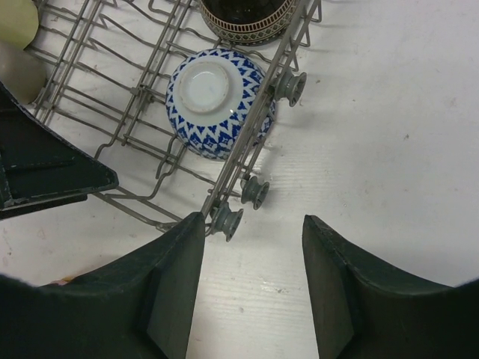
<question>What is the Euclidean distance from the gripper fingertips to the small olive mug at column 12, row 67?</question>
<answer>38.7 cm from the fingertips.</answer>
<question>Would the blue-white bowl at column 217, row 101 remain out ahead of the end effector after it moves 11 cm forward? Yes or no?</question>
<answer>yes</answer>
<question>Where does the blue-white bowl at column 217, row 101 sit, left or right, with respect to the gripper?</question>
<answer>The blue-white bowl at column 217, row 101? left.</answer>
